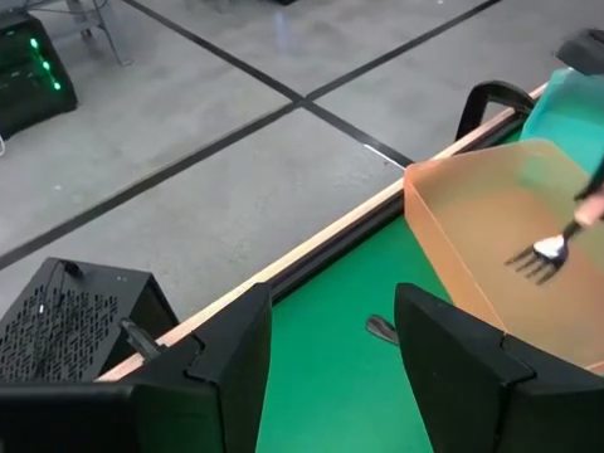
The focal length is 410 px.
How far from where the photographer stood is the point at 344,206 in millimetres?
1688

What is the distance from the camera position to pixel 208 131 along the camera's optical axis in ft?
6.815

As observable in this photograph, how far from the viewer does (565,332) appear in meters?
0.389

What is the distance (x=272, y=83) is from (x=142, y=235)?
1.219 metres

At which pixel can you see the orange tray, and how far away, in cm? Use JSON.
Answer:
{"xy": [443, 239], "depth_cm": 40.3}

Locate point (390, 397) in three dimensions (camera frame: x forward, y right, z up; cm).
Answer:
(35.9, 7.8, -15.1)

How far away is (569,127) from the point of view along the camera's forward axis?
592mm

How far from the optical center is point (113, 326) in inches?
28.60

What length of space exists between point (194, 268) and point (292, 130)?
0.906 m

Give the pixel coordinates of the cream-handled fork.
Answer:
[563,239]

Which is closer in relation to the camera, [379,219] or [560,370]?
[560,370]

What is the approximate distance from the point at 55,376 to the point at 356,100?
75.96 inches

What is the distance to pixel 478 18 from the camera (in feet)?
9.128

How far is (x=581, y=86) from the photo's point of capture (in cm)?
60.8

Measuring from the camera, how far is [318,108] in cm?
216.6

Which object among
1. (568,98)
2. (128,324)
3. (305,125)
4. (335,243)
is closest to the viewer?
(128,324)

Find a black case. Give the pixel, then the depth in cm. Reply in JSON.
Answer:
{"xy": [66, 327], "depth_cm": 72.9}

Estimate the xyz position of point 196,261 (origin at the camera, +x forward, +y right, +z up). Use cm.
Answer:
(154.0, -39.9, -13.1)

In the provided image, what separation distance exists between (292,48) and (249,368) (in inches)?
110.16

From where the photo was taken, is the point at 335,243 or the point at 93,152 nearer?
the point at 335,243
